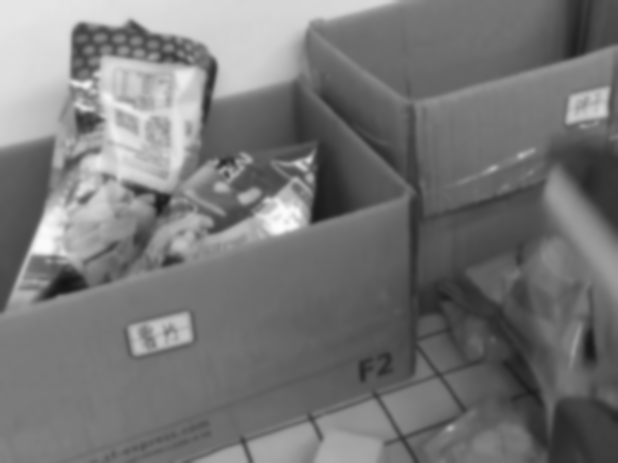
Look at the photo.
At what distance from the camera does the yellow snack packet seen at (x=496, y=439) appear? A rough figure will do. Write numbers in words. eighteen inches
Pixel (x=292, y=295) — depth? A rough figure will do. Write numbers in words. eighteen inches
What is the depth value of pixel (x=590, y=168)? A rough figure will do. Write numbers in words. nine inches
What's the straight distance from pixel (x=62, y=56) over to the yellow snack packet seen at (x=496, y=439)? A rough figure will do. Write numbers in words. sixteen inches
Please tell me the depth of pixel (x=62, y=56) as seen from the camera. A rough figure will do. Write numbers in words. twenty-three inches
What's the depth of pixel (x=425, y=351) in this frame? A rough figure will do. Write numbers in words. twenty-two inches
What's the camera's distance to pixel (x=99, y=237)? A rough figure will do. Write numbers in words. twenty inches
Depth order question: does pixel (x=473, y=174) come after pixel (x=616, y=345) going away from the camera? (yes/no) yes
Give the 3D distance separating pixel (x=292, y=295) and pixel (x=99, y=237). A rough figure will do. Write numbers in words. six inches
